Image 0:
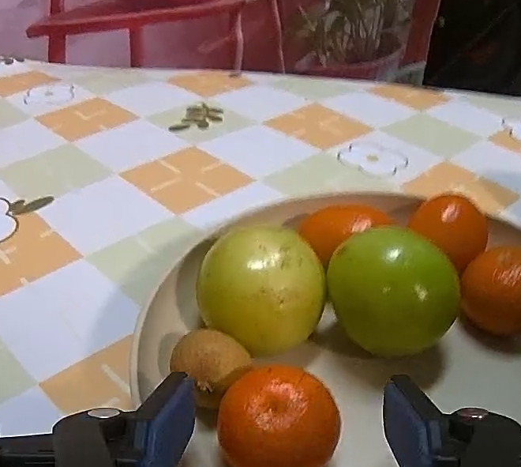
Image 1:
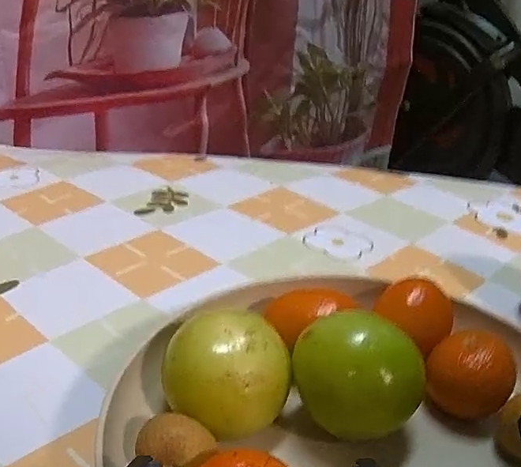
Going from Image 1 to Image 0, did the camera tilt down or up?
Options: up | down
down
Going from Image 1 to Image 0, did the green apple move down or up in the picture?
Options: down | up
up
